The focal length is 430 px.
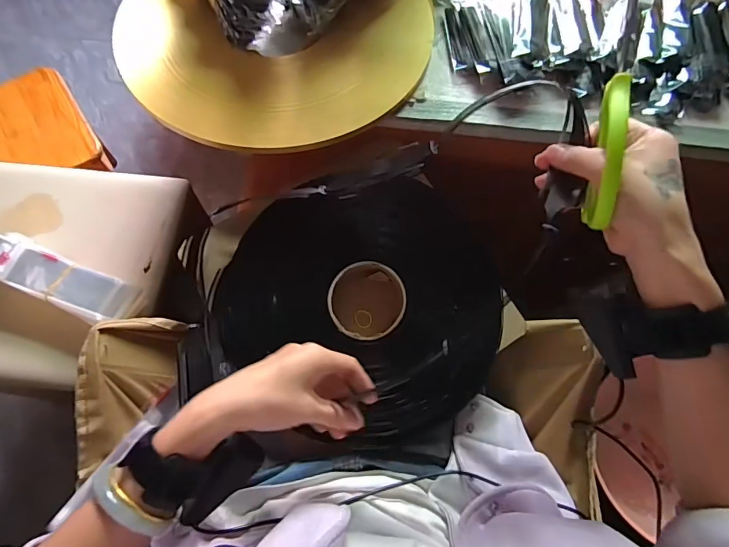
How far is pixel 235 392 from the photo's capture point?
0.297m

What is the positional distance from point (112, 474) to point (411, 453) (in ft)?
0.847

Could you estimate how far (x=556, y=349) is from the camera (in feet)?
1.576

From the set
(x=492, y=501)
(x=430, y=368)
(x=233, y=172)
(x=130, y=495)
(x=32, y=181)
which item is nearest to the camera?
(x=130, y=495)

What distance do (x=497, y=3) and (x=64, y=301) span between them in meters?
0.654

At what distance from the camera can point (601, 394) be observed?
62.7 centimetres

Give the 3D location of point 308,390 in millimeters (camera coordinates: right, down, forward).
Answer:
(-43, 89, 330)

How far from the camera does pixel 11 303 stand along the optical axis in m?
0.596

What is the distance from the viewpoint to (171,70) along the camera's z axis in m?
0.501

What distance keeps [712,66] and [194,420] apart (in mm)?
647

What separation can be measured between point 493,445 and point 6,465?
0.971 meters

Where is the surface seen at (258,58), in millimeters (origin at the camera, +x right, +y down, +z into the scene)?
(-124, -253, 510)

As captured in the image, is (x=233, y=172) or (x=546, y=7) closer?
(x=546, y=7)

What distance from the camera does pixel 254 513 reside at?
1.312 ft

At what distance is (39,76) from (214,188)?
391mm

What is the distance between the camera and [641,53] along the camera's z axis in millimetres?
519

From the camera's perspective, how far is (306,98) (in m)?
0.491

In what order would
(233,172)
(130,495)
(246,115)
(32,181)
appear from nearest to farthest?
(130,495) < (246,115) < (32,181) < (233,172)

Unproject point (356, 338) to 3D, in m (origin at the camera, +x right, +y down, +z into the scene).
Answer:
(-0.008, 0.065, 0.436)

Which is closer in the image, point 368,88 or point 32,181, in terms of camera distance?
point 368,88

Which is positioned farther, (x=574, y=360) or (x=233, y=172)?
(x=233, y=172)

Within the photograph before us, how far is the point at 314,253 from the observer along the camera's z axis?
446mm

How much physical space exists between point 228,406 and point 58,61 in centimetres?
145.8
